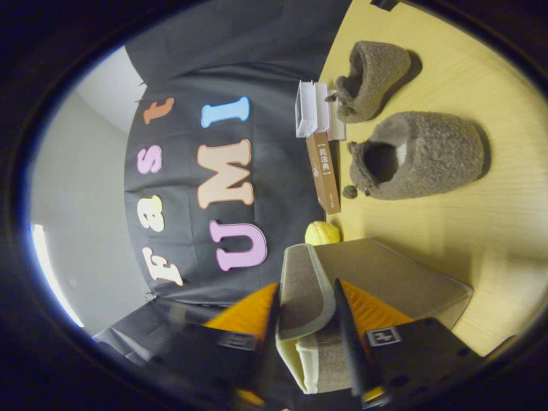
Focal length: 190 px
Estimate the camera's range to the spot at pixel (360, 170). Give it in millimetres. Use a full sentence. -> Looking through the camera, the spot at pixel (360, 170) is about 235 mm away.
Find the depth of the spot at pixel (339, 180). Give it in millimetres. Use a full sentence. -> The distance between the lens and the spot at pixel (339, 180) is 555 mm.
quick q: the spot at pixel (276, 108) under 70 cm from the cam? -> no
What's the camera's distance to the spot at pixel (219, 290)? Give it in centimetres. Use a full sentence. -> The spot at pixel (219, 290) is at a depth of 102.9 cm.
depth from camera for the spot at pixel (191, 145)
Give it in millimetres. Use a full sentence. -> The distance between the lens and the spot at pixel (191, 145) is 962 mm.
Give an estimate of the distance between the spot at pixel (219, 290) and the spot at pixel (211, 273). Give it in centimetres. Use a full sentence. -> Measured in 3D, the distance from the spot at pixel (219, 290) to the spot at pixel (211, 273) is 14.2 cm.
